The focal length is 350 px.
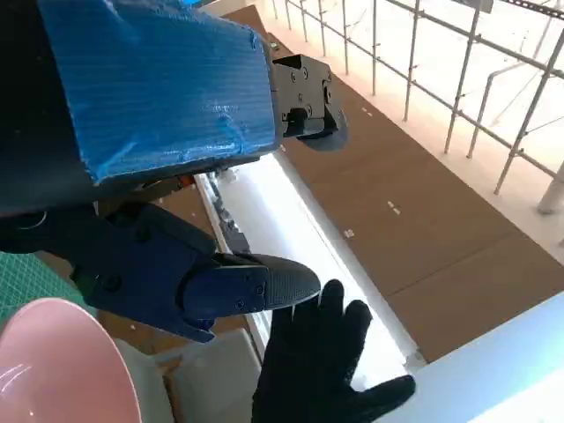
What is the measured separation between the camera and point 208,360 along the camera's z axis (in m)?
1.330

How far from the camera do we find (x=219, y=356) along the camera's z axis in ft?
4.391

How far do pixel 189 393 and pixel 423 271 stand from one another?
1.161 m

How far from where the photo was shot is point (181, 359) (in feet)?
4.403

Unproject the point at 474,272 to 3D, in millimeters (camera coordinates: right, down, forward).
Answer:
(905, 276, 1604)

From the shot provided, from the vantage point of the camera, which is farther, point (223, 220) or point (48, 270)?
point (223, 220)

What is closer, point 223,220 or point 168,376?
point 168,376

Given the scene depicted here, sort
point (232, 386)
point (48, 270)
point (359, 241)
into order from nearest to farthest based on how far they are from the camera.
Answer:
point (48, 270) → point (232, 386) → point (359, 241)

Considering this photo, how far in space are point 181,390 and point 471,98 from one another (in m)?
2.898

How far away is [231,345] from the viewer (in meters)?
1.367

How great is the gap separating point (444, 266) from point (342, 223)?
57.1 cm

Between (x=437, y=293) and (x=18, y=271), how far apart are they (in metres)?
1.583

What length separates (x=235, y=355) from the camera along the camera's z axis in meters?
1.338

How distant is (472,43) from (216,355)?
280.5 centimetres

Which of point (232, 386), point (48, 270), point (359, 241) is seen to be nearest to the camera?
point (48, 270)

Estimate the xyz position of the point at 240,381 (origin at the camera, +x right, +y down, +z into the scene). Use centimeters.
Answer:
(-15.1, 62.0, 127.3)

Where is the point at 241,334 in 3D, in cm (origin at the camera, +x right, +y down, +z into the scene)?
(-15.6, 48.4, 138.4)

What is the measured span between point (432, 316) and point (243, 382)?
85.8cm

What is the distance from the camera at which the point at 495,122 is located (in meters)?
2.639

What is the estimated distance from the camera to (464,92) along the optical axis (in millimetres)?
2799

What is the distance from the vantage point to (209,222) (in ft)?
7.246

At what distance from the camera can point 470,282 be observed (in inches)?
62.20
